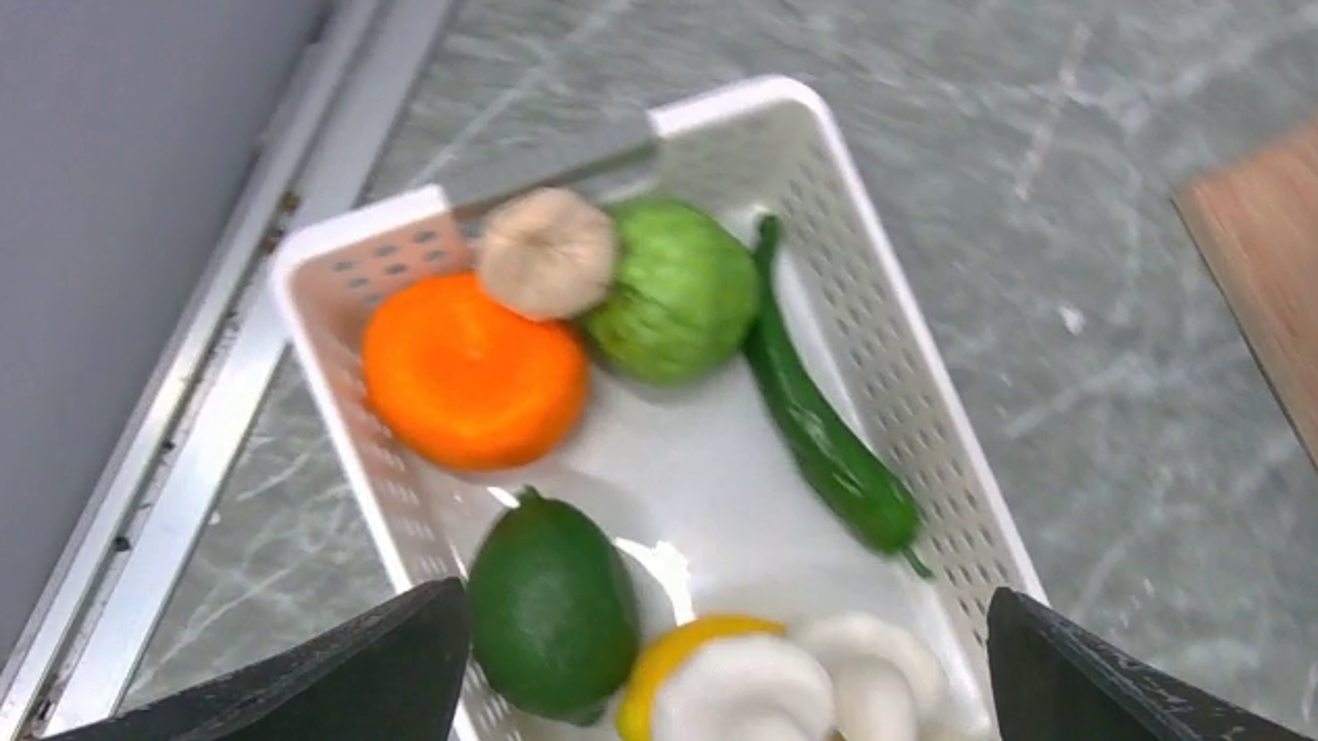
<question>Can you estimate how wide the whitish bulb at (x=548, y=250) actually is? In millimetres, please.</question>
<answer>46 mm</answer>
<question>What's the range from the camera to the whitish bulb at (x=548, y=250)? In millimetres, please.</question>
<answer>314 mm</answer>
